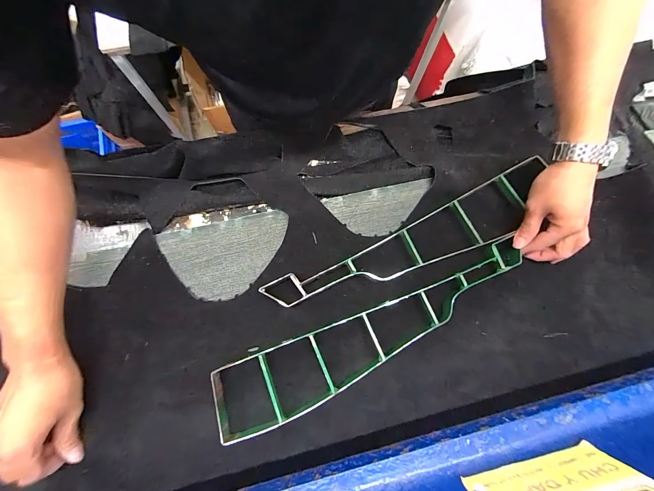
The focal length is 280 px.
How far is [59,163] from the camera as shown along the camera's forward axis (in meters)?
0.307

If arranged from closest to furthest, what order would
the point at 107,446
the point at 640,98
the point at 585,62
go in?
the point at 585,62, the point at 107,446, the point at 640,98

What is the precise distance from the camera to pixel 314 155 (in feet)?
1.590

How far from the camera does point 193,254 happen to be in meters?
0.430

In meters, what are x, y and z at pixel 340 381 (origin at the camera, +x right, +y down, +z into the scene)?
(0.019, 0.186, 0.383)

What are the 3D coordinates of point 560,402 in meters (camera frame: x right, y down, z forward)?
(0.250, 0.168, 0.300)

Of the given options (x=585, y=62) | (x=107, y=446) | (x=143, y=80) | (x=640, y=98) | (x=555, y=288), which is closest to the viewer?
(x=585, y=62)

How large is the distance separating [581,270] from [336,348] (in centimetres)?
40.1

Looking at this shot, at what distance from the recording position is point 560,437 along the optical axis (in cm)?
27.6

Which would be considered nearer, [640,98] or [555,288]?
[555,288]

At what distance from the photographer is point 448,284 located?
402 mm

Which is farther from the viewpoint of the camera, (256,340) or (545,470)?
(256,340)

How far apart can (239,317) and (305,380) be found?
0.132 metres

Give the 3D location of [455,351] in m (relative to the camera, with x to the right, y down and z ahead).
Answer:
(0.184, 0.152, 0.401)

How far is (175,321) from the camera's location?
16.18 inches

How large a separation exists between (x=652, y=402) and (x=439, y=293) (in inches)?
8.93

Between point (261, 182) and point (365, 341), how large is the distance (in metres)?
0.296

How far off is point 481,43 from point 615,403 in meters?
1.404

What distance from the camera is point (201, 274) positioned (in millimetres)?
423

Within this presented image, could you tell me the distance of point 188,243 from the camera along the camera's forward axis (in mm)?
433

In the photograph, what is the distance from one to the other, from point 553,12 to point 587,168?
7.17 inches

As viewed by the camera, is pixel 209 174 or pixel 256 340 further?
pixel 209 174

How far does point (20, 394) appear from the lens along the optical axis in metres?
0.308
